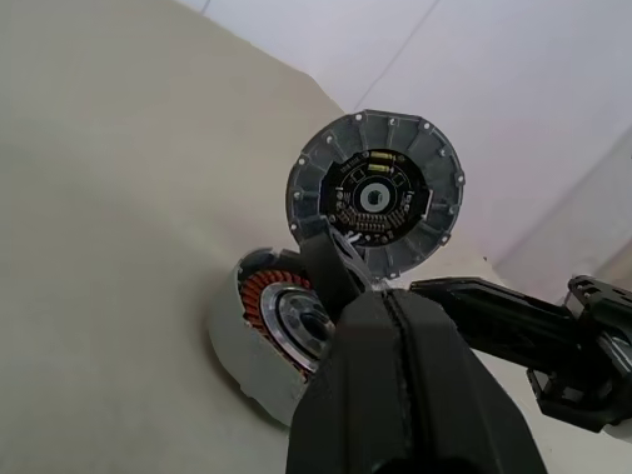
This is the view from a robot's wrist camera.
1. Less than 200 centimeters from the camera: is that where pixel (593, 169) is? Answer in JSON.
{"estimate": true}
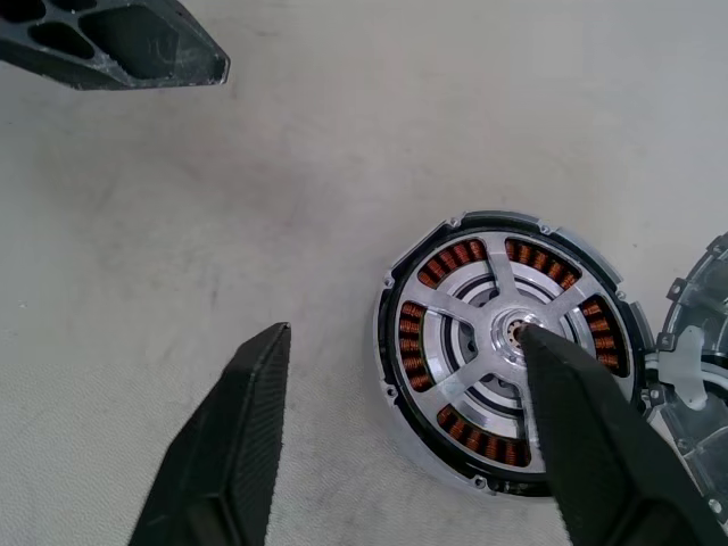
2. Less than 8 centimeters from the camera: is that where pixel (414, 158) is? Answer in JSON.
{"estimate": false}
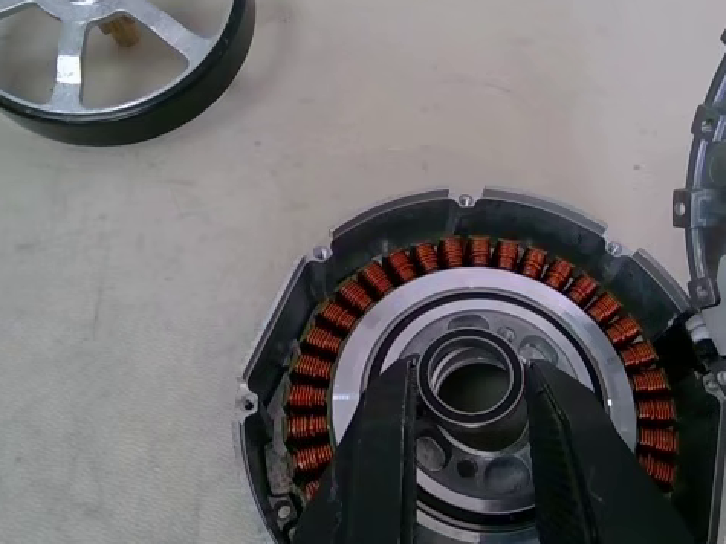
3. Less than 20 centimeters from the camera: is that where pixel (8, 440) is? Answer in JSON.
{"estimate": true}
